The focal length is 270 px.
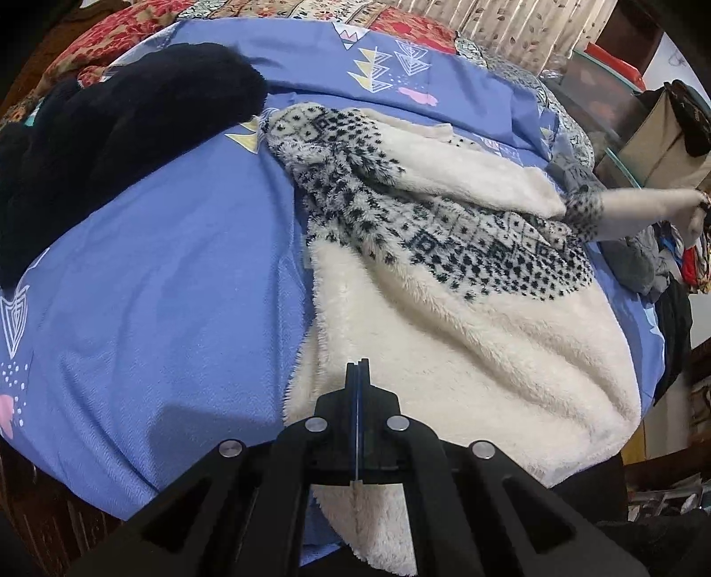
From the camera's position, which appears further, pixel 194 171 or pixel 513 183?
pixel 513 183

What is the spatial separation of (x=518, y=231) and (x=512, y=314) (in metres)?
0.15

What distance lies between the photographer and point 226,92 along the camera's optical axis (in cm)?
26.1

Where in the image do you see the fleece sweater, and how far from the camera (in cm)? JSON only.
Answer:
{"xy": [467, 337], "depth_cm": 17.2}

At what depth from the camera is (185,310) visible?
0.17 m

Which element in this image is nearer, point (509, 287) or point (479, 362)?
point (479, 362)

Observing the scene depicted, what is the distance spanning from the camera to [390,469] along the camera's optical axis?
67mm

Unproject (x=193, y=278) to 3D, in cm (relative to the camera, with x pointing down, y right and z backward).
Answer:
(-1.9, -12.8, -18.7)

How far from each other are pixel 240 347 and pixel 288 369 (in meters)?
0.04

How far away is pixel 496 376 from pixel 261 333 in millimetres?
167

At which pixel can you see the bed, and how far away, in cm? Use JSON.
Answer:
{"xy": [169, 284], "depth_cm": 18.0}

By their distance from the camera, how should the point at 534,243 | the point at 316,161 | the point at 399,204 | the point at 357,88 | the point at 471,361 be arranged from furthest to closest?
the point at 357,88, the point at 534,243, the point at 399,204, the point at 316,161, the point at 471,361

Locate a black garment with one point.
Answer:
(111, 147)

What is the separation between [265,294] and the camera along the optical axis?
0.19 metres

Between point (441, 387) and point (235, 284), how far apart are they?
16.3 cm

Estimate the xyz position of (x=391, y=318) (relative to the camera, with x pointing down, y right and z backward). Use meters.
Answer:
(0.010, 0.022, -0.176)

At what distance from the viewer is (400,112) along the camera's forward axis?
0.42 m

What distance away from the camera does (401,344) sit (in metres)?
0.17

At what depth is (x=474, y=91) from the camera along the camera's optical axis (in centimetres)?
44.2

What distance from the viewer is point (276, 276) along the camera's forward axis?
20.2 centimetres
